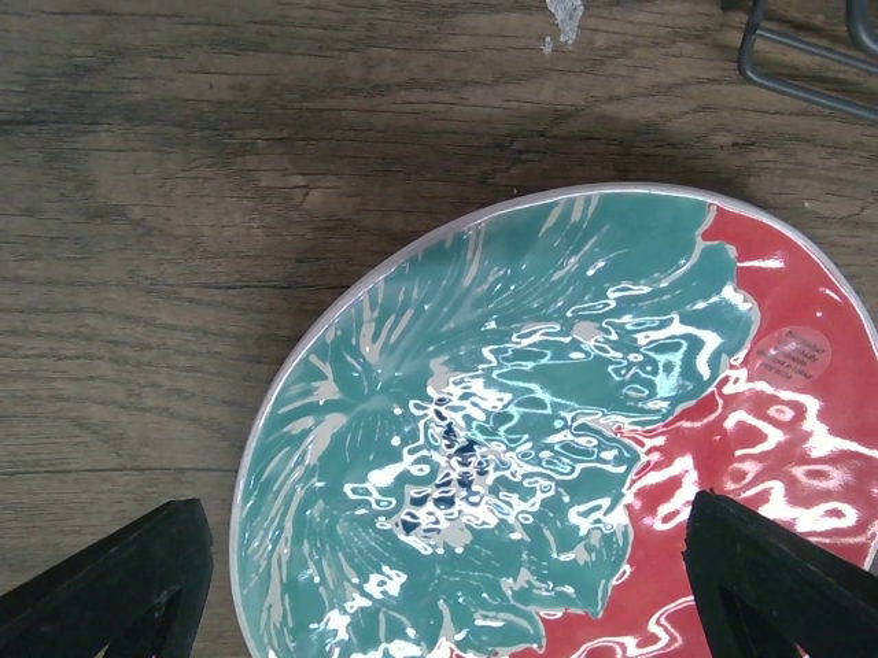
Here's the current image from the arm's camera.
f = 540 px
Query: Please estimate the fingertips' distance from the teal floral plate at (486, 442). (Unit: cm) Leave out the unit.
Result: 7.4
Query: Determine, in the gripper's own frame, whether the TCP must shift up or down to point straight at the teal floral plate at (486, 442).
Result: down
